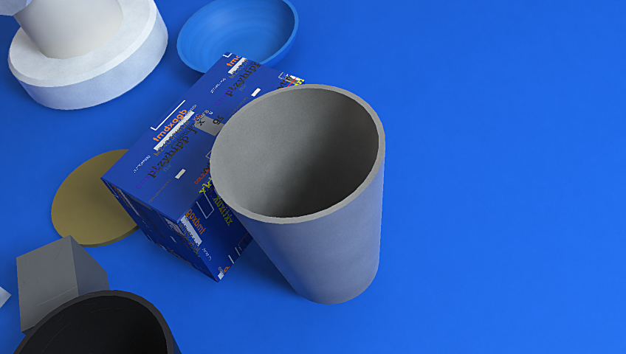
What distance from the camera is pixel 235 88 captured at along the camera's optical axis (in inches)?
14.52

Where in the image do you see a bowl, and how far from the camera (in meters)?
[238,32], 0.513 meters

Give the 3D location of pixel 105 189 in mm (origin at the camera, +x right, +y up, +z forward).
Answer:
(-154, -9, 431)

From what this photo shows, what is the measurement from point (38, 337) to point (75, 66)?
10.33 inches

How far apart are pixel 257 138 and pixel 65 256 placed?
13.9 centimetres

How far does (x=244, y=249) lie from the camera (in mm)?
382

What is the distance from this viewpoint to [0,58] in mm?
563

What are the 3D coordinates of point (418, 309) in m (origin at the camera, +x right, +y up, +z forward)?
(0.061, -0.077, 0.337)

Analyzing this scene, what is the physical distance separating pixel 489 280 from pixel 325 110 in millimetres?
139

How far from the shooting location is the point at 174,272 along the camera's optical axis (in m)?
0.382

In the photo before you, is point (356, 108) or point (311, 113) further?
point (311, 113)

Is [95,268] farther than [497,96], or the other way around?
[497,96]

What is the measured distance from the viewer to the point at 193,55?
0.489m

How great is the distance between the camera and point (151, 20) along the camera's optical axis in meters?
0.499

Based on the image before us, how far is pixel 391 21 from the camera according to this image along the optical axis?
0.492 metres

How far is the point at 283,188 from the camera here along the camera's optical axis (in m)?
0.345

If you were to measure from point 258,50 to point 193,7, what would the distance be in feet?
0.351

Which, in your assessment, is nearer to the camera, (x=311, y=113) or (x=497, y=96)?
(x=311, y=113)
